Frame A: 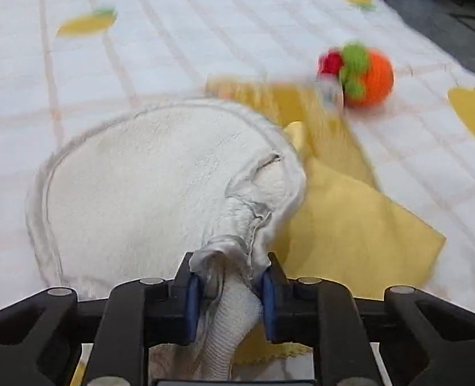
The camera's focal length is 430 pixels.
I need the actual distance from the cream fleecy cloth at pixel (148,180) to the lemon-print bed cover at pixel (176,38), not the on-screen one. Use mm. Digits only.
203
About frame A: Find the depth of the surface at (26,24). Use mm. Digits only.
312
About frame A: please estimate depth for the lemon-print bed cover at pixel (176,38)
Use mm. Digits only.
328
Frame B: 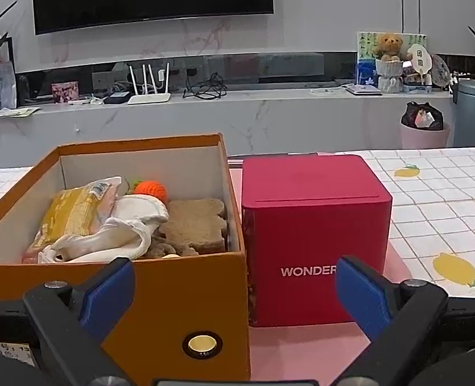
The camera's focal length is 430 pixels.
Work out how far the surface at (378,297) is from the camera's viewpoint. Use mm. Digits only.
108
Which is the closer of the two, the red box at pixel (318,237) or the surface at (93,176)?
red box at pixel (318,237)
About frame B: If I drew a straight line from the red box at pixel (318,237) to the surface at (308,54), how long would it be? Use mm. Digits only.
1873
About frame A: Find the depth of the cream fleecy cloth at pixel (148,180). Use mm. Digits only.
165
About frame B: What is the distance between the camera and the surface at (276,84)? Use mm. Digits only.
2087
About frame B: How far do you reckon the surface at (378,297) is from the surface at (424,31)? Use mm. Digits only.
2270
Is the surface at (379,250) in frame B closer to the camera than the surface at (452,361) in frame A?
No.
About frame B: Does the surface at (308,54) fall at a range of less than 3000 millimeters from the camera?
Yes.
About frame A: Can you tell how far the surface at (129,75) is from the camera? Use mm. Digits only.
278
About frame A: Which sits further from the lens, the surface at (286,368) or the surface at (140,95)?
surface at (140,95)
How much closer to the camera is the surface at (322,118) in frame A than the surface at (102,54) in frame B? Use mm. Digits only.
1778
